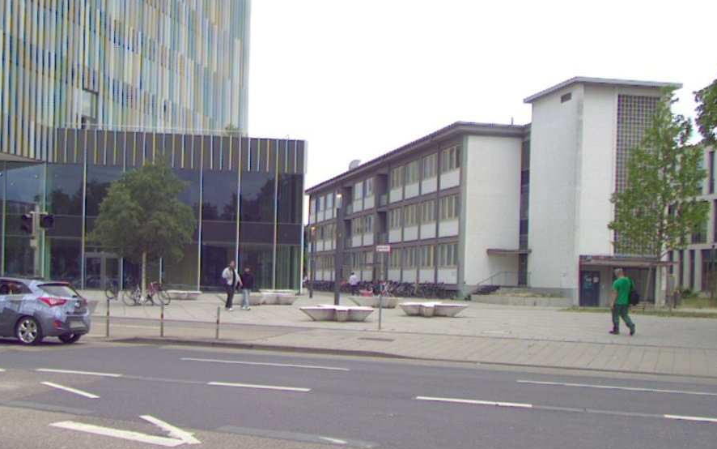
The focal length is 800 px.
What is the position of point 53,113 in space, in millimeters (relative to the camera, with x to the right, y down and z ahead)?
(-19305, -6880, 48994)

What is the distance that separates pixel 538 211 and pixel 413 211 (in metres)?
13.6

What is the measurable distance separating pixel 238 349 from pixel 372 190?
185 ft

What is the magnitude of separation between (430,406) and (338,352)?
8038 mm

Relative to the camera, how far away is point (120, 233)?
3132cm

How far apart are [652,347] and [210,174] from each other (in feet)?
120

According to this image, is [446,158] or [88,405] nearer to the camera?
[88,405]

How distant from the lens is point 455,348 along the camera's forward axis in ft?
61.7

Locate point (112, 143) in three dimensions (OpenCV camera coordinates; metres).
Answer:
(-15.69, -5.01, 50.07)

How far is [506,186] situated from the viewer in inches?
2211

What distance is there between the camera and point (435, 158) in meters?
60.4

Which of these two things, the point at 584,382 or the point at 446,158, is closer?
the point at 584,382

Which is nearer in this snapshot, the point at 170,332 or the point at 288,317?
the point at 170,332

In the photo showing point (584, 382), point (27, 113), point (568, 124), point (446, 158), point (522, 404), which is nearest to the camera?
point (522, 404)

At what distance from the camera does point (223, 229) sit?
170 ft

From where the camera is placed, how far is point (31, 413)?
753 cm

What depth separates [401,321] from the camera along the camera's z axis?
82.9ft

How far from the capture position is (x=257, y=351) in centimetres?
1713

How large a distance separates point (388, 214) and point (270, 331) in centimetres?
4833

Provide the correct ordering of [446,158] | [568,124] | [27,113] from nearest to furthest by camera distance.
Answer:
[27,113] < [568,124] < [446,158]

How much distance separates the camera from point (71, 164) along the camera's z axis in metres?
49.1

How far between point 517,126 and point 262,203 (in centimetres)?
1743

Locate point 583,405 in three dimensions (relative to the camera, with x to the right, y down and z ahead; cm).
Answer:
(268, 212, 1024)
